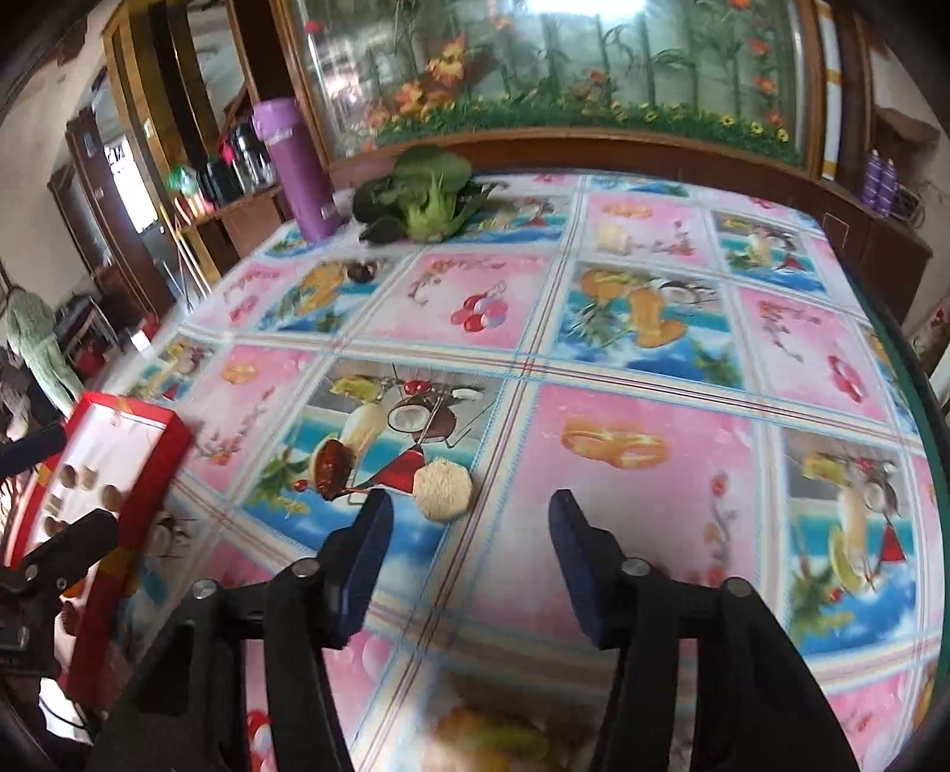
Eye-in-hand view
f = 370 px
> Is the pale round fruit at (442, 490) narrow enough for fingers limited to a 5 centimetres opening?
Yes
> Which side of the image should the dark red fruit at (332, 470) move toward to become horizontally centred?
Right
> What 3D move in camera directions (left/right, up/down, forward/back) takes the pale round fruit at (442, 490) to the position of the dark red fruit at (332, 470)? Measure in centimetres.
5.8 centimetres to the left; 0.4 centimetres up; 2.1 centimetres forward
